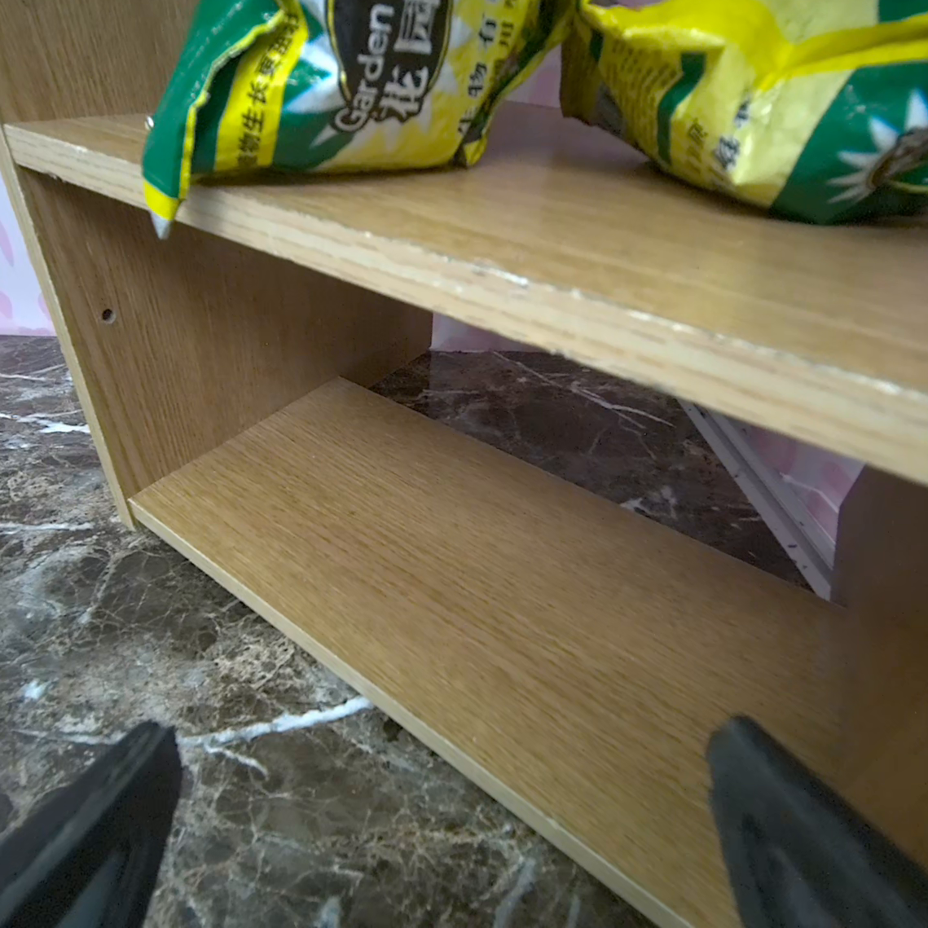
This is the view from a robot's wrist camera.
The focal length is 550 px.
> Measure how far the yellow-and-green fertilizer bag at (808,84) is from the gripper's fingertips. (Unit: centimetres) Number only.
15
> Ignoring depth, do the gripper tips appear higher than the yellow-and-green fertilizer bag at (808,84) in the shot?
no
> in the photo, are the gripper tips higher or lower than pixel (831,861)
higher
